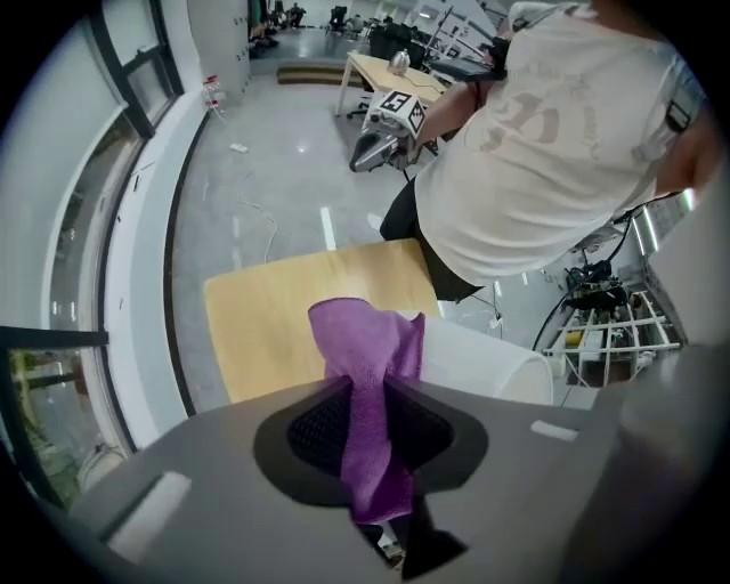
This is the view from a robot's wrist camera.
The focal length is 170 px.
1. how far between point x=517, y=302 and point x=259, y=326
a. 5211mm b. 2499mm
b
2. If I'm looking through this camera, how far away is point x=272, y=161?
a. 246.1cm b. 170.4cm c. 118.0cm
c
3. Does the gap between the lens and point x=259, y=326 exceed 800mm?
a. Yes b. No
b
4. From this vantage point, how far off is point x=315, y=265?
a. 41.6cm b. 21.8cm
a
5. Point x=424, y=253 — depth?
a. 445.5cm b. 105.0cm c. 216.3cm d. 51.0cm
d
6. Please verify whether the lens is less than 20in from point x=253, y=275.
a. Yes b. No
a
